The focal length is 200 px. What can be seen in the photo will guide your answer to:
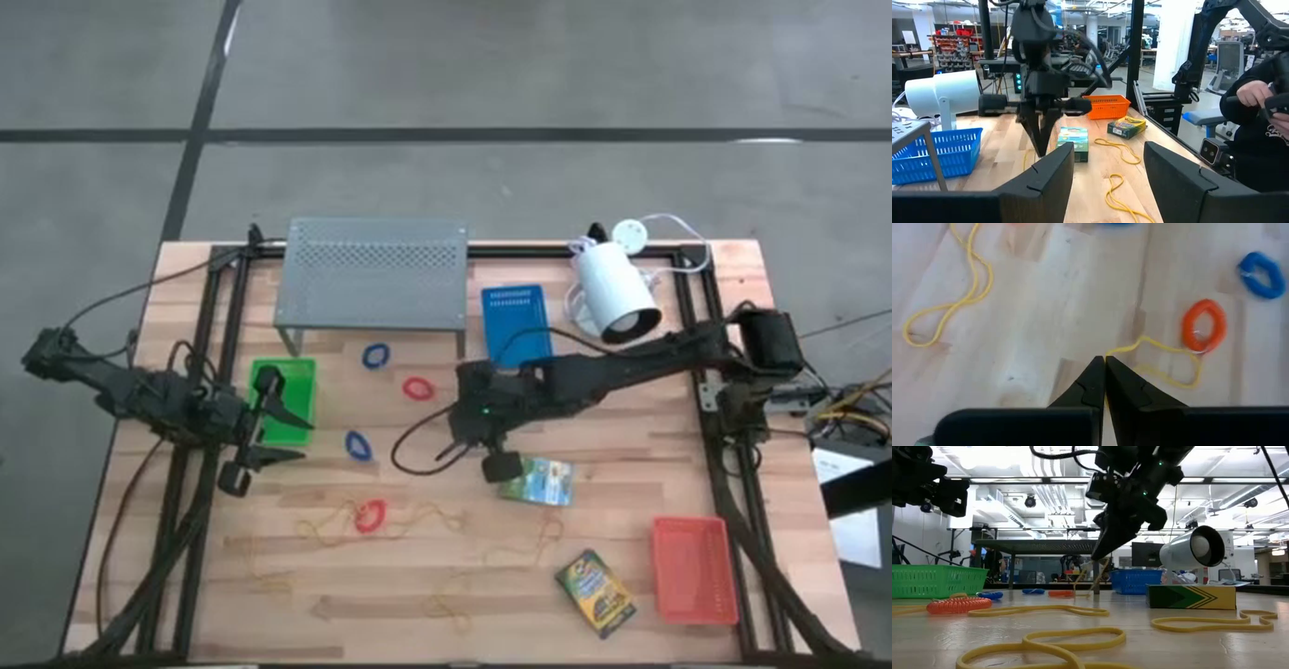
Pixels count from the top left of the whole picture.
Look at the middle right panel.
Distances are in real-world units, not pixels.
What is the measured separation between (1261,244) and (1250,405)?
0.619 ft

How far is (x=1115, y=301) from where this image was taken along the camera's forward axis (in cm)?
19.3

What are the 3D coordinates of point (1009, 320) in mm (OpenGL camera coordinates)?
(-69, 11, -174)

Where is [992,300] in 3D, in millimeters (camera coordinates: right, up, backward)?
(-84, 29, -176)

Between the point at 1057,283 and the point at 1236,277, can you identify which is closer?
the point at 1057,283

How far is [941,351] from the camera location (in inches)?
6.33

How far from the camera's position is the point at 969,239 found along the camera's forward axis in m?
0.18

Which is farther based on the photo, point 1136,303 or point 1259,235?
point 1259,235

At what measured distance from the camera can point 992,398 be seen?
15.9 cm

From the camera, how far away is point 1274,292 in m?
0.22

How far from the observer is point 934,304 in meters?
0.17

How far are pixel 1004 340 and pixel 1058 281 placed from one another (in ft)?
0.23

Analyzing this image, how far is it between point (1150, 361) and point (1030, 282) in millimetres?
133

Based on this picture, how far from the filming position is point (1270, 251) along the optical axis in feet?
0.79

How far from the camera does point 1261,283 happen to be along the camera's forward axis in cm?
22.1

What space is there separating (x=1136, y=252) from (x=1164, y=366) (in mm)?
118

